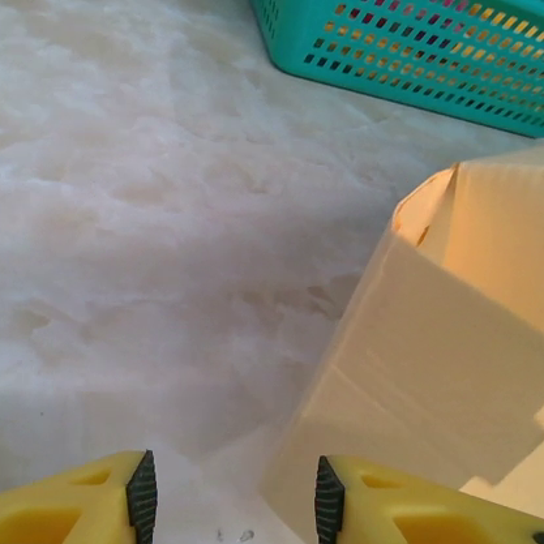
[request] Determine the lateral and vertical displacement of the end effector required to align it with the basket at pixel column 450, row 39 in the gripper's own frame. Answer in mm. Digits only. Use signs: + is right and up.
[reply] 147, 74
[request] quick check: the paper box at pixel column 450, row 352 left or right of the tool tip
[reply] right
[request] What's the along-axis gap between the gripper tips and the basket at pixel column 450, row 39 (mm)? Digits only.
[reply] 322
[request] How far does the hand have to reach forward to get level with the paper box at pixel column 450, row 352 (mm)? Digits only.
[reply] 19
